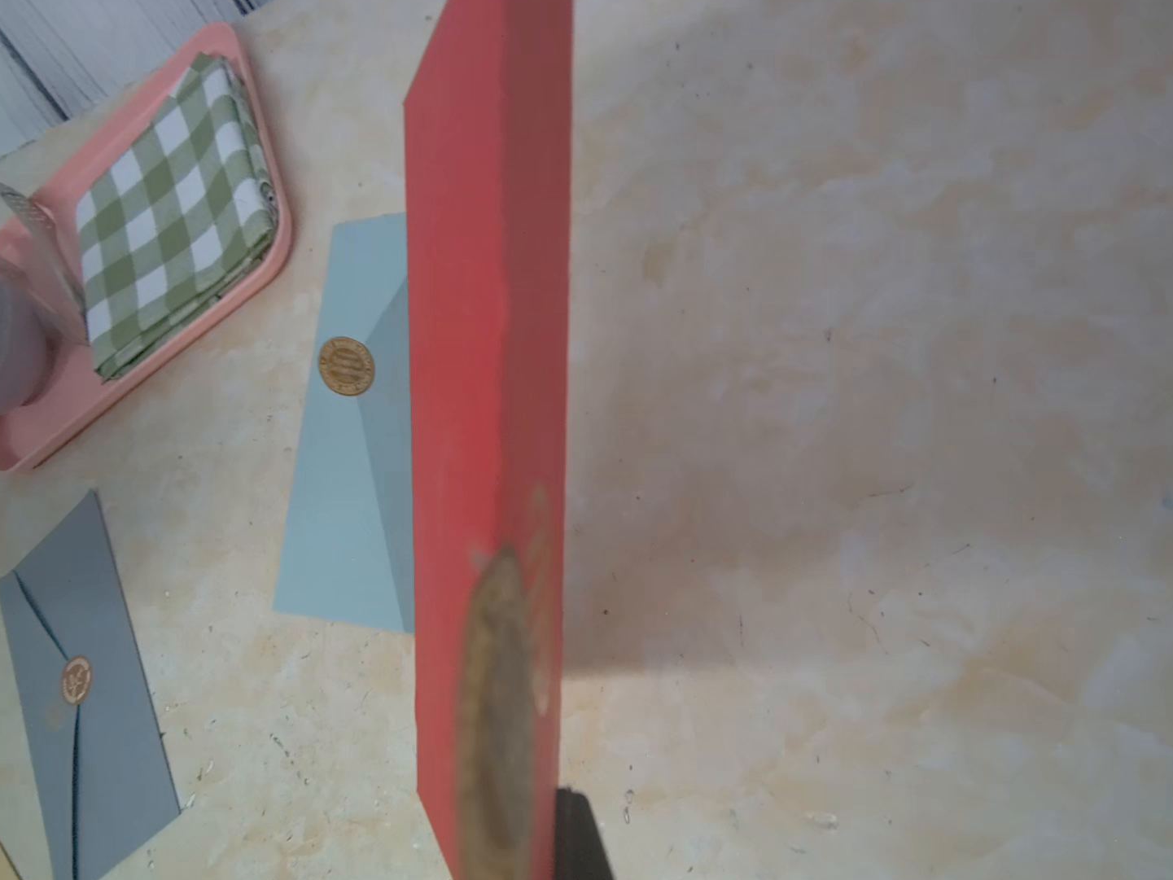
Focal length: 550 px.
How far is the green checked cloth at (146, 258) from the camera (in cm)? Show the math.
Actual size ≈ 17.4 cm
Endpoints: (88, 331), (255, 125)
Size in the image = √((255 - 88)² + (331 - 125)²) = 265 px
Depth = focal length × actual size / size in the image = 550 × 17.4 / 265 = 36.1 cm
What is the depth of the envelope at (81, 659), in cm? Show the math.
Actual size ≈ 21.1 cm
Endpoints: (56, 527), (119, 861)
Size in the image = √((119 - 56)² + (861 - 527)²) = 340 px
Depth = focal length × actual size / size in the image = 550 × 21.1 / 340 = 34.1 cm
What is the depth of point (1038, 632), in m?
0.183
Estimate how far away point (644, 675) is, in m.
0.226
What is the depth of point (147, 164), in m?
0.384
